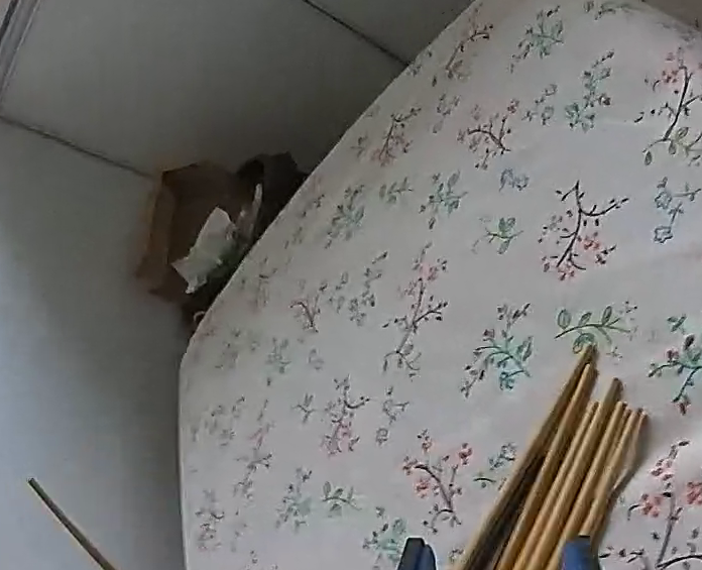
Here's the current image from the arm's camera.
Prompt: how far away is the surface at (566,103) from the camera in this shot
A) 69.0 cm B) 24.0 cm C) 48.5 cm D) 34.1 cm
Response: D

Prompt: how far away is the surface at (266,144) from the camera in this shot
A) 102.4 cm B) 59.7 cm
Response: A

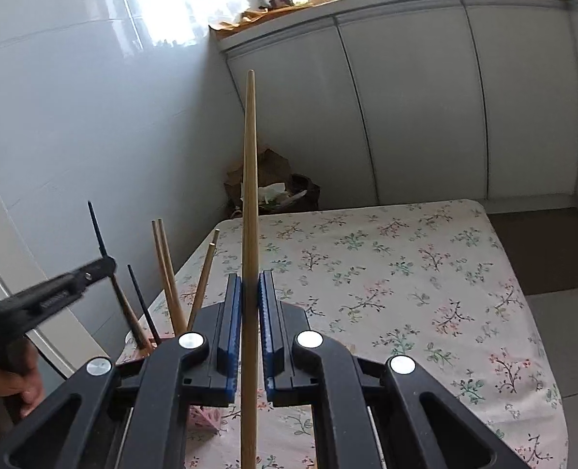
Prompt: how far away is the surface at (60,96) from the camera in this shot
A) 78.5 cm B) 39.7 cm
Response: B

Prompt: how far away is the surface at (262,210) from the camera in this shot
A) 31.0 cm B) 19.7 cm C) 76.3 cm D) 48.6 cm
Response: C

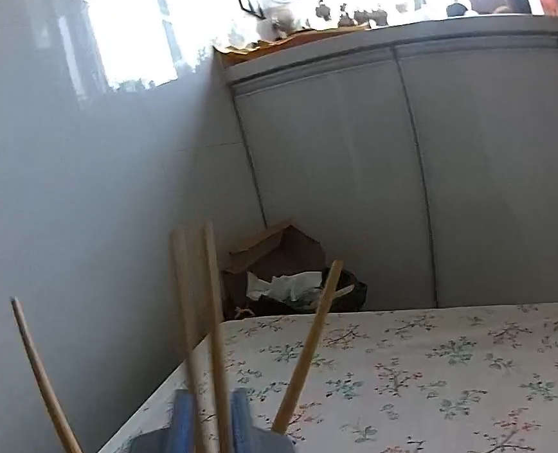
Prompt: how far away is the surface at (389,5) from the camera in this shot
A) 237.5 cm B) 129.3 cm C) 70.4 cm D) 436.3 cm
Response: B

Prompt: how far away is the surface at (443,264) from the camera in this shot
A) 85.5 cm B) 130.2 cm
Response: A

